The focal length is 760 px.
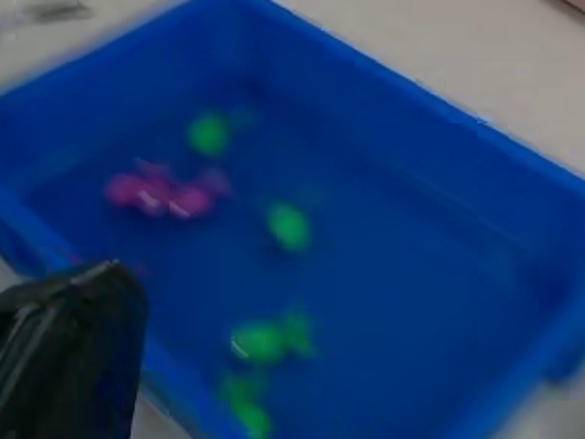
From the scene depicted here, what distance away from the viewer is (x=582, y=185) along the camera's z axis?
12.75 inches

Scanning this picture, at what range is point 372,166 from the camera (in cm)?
40.8

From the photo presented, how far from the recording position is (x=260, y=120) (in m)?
0.438

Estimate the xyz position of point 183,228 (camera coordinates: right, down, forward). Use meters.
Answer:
(-0.054, 0.004, 0.386)

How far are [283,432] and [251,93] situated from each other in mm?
218

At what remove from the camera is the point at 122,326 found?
0.089 metres

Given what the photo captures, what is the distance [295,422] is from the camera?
309 mm

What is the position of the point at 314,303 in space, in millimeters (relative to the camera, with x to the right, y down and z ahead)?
(10, 39, 351)

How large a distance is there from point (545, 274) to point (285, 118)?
0.570 feet

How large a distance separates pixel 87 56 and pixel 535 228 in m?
0.239

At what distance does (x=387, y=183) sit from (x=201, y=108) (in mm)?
122

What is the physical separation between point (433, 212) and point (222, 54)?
161mm

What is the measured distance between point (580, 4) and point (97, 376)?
0.527 meters

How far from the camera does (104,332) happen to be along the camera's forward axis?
81mm

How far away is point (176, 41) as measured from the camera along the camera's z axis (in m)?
0.422

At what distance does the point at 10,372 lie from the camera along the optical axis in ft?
0.220

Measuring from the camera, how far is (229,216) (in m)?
0.390

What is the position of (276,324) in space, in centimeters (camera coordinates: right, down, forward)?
(-0.7, 4.7, 34.2)
